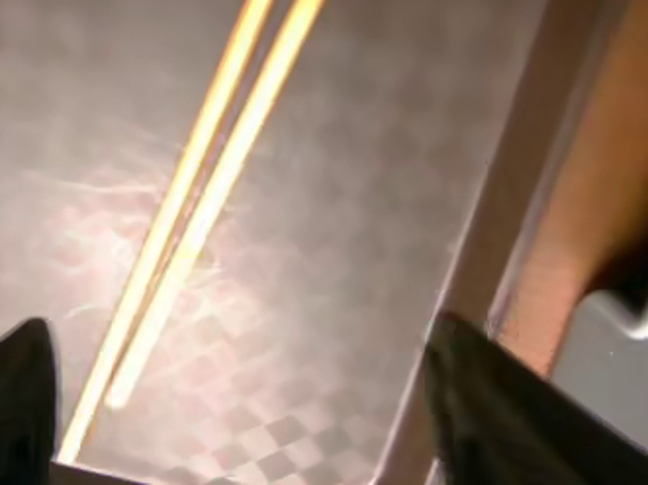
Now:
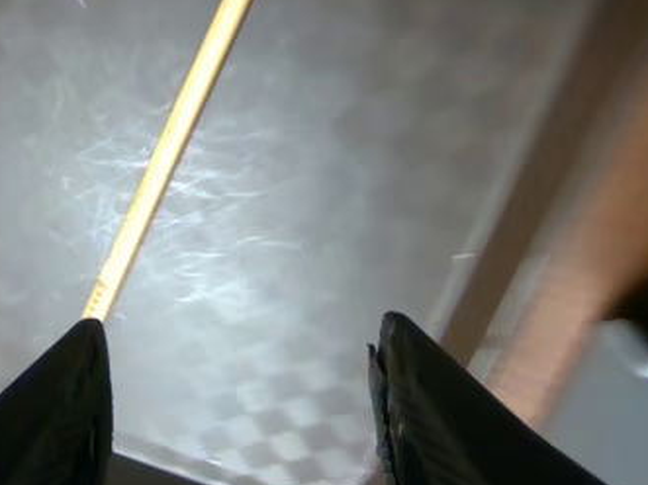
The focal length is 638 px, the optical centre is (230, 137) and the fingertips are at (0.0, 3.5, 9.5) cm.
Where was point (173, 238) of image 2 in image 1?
[175, 257]
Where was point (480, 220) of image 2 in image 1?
[469, 211]
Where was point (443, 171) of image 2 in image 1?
[426, 168]
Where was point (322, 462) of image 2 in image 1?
[336, 466]
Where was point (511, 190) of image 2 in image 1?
[489, 181]
